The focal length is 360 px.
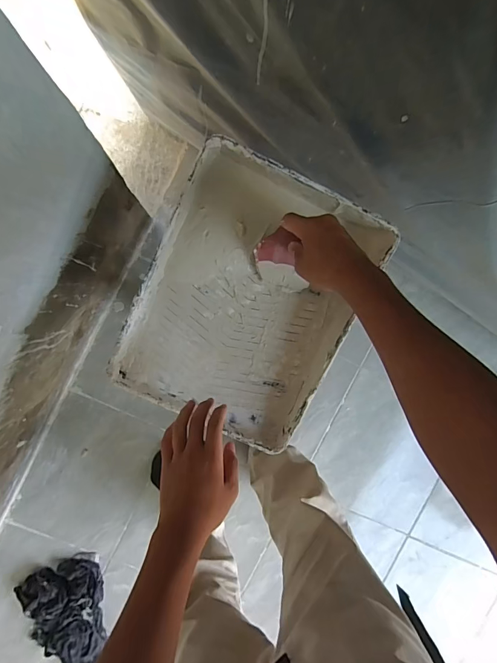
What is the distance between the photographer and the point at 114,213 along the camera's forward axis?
0.641 metres

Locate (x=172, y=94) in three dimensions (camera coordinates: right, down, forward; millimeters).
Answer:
(-126, -394, 601)

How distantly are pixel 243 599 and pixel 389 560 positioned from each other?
0.472 meters

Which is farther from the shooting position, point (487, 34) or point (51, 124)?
point (51, 124)

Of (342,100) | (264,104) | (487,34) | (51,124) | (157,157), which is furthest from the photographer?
(157,157)

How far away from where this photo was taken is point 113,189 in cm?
56.8

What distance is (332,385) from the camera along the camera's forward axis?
1.035 metres

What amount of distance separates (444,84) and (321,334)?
0.321 metres

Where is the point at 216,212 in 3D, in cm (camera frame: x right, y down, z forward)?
(-4.4, -16.1, 48.7)

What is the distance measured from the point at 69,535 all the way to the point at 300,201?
1064mm

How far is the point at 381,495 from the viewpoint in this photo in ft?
3.554

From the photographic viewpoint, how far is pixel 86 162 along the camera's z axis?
1.456 feet

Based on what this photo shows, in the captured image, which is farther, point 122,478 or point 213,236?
point 122,478

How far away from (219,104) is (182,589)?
62.4 cm

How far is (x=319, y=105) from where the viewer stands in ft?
1.351

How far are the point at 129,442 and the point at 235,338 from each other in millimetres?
658

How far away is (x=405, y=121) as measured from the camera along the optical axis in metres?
0.357

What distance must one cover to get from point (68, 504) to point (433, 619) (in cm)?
110.2

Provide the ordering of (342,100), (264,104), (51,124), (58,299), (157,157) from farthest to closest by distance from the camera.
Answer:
(157,157) > (58,299) > (264,104) > (342,100) > (51,124)

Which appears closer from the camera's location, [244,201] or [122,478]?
[244,201]

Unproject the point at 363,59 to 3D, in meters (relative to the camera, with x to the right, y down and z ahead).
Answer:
(0.098, -0.233, 0.309)

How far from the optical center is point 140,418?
100.4 cm

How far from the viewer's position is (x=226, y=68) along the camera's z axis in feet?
1.446
